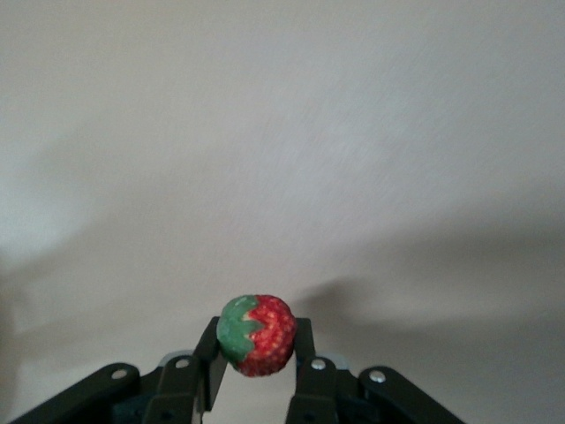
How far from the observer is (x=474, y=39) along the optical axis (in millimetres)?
162

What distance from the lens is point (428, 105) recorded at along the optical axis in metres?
0.17

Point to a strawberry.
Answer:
(257,335)

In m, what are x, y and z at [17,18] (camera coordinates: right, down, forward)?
(-0.216, -0.157, 0.274)

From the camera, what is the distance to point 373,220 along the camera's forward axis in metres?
0.18

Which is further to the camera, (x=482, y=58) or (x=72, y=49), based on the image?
(x=72, y=49)

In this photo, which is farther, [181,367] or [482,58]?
[482,58]

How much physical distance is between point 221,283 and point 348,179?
0.344ft

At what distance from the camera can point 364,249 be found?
187 mm

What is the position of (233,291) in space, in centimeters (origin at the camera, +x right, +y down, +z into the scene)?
(-3.3, 5.0, 21.9)

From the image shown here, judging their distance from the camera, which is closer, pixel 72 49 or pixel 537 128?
pixel 537 128

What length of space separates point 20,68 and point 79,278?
0.585 feet

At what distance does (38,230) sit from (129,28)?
17.9 cm

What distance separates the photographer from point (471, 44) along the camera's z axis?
162mm

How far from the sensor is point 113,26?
0.786 feet

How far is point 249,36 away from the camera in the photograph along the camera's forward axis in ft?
0.67

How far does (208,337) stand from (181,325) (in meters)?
0.11

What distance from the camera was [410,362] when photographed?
18.2 cm
